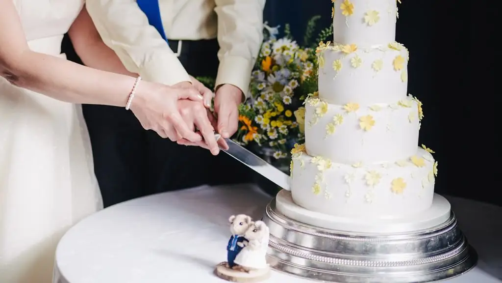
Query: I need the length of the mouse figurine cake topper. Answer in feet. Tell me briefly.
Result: Approximately 0.4 ft.
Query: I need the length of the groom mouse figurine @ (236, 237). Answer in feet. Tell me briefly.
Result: Approximately 0.3 ft.
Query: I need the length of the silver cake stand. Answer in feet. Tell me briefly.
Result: Approximately 1.2 ft.
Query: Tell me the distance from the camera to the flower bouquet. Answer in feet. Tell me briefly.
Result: Depth: 6.8 ft.
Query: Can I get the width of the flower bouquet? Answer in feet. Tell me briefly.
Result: About 0.7 ft across.
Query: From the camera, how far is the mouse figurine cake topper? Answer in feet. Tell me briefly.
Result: Approximately 5.2 ft.
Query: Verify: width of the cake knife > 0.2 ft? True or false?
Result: false
